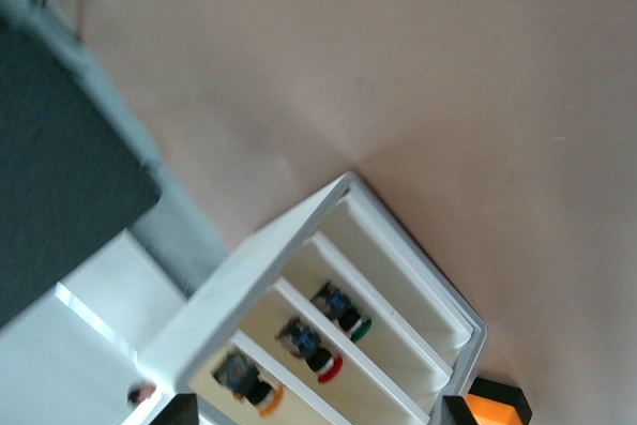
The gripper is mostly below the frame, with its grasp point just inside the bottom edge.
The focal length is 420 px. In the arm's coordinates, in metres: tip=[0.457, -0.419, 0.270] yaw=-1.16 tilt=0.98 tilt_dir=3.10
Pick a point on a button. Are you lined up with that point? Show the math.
Button: at (248, 382)
Going straight down, the gripper lands at: (533, 88)
Offset right in the image ≈ -0.141 m
Offset up in the image ≈ -0.259 m
Image right, in the arm's axes = (cos(yaw), sin(yaw)) = (cos(-1.16), sin(-1.16)) = (0.399, -0.917)
Image up, in the arm's axes = (-sin(yaw), cos(yaw)) = (0.917, 0.399)
Move = offset right × image right + offset up × image up = -0.141 × (0.399, -0.917) + (-0.259) × (0.917, 0.399) = (-0.294, 0.026) m
Target = tip + move = (0.457, -0.419) + (-0.294, 0.026) = (0.163, -0.393) m
Length of the move = √((-0.294)² + 0.026²) = 0.295 m
Lined up (within 0.02 m)? 0.295 ≥ 0.02, so no
